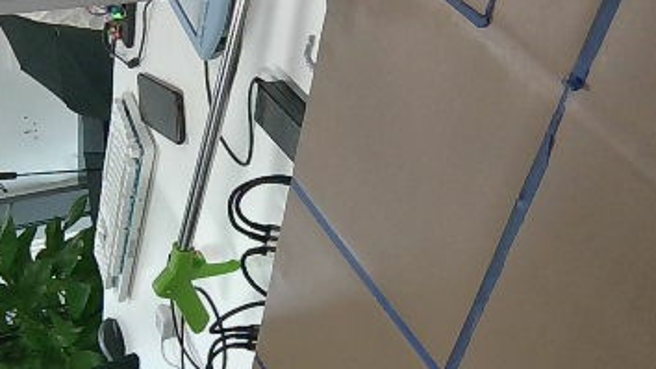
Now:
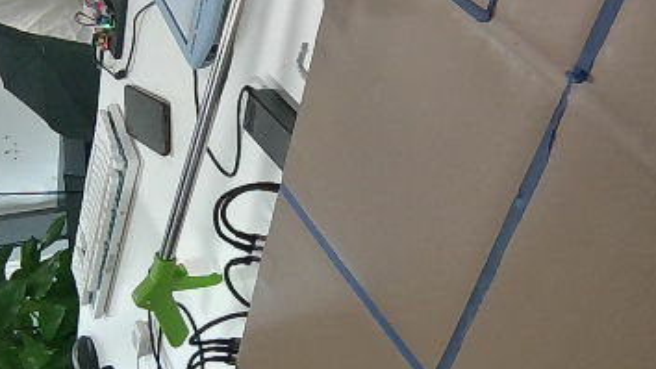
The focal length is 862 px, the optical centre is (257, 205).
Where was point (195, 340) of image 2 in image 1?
[216, 328]
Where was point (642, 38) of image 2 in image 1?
[635, 47]
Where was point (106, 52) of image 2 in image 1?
[118, 41]
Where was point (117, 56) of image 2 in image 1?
[129, 45]
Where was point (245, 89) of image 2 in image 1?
[255, 81]
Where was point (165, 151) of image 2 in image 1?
[180, 139]
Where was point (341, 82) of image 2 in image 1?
[346, 81]
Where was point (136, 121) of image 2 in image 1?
[150, 109]
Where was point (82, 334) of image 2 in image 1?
[107, 316]
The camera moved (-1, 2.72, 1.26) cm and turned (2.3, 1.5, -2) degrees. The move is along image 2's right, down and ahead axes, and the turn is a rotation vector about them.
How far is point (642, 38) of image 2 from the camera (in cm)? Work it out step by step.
Same point in image 1: (635, 47)
Lens distortion: small
Corrected for the turn = (635, 47) rotated by (-2.3, -1.5, 2) degrees = (611, 97)
Parallax in y = 97 - 38 = 59 px
Pixels from centre = 97 - 205 = -108 px
Depth = (focal length * move down - pixels from centre * move ahead) / parallax = (862 * 2.72 - (-108) * 1.26) / 59 = (2344.64 - (-136.08)) / 59 = 2480.72 / 59 = 42.0 cm
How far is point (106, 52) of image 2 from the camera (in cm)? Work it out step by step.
Same point in image 1: (118, 41)
Lens distortion: small
Corrected for the turn = (118, 41) rotated by (-2.3, -1.5, 2) degrees = (101, 71)
Parallax in y = 71 - 52 = 19 px
Pixels from centre = 71 - 205 = -134 px
Depth = (focal length * move down - pixels from centre * move ahead) / parallax = (862 * 2.72 - (-134) * 1.26) / 19 = (2344.64 - (-168.84)) / 19 = 2513.48 / 19 = 132.3 cm
